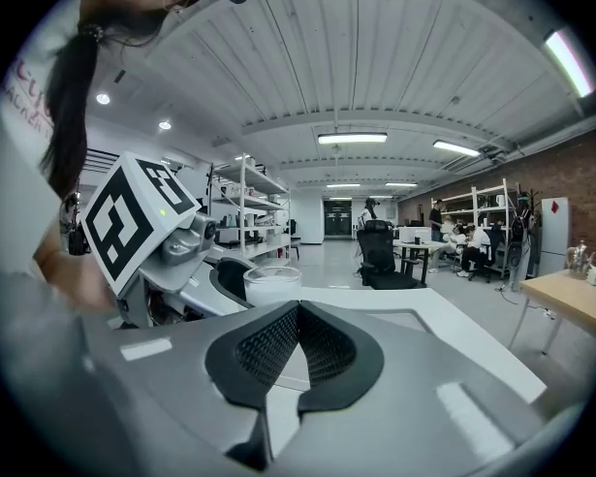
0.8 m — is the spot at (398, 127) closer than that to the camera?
No
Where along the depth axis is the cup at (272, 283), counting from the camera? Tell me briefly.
It's about 0.12 m away.
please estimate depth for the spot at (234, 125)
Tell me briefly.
It's 1.91 m away.
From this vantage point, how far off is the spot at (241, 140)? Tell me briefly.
About 2.22 m from the camera.
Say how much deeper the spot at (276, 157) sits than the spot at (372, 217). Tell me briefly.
I'd say 1.31 m.
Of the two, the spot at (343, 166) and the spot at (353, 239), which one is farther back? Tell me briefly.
The spot at (353, 239) is further.
